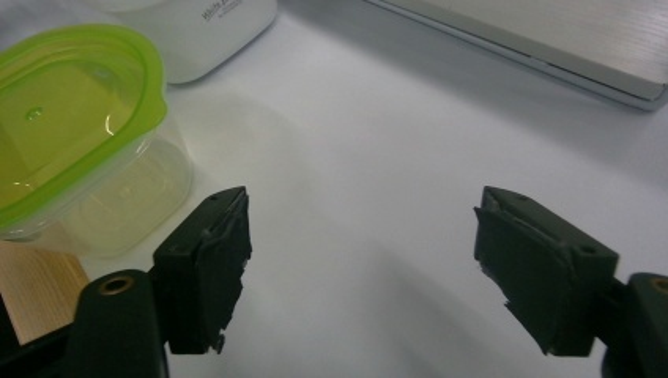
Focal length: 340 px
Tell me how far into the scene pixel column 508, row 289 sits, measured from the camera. 0.085 m
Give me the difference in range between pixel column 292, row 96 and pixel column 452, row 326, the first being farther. 0.079 m
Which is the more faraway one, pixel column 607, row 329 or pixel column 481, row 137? pixel column 481, row 137
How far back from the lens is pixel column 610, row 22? 0.187 m
